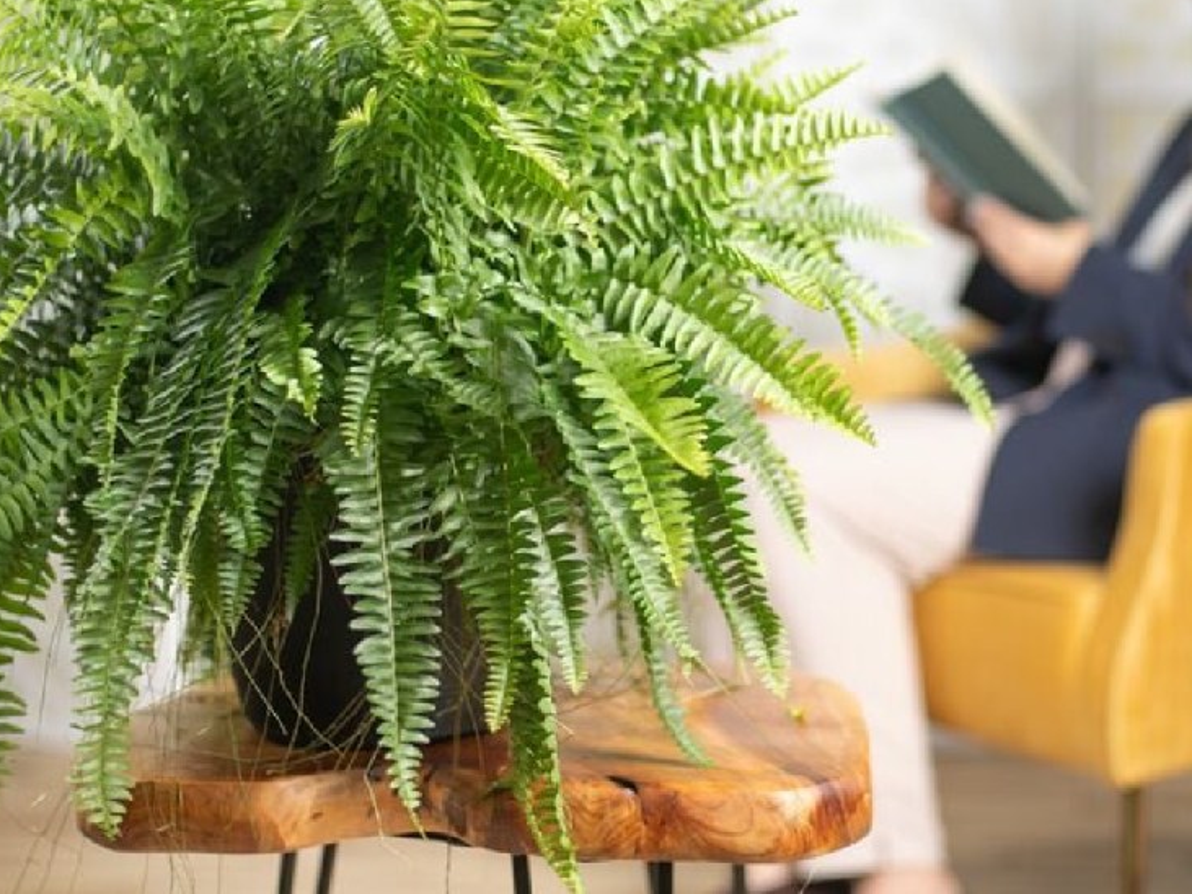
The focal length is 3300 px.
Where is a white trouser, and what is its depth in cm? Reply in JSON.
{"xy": [871, 593], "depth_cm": 311.8}
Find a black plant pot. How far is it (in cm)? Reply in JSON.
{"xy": [326, 669], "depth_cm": 202.9}
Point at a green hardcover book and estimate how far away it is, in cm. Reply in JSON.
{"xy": [984, 147], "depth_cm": 316.3}
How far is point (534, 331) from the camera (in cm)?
194.7
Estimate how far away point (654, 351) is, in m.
1.920
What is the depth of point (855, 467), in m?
3.144
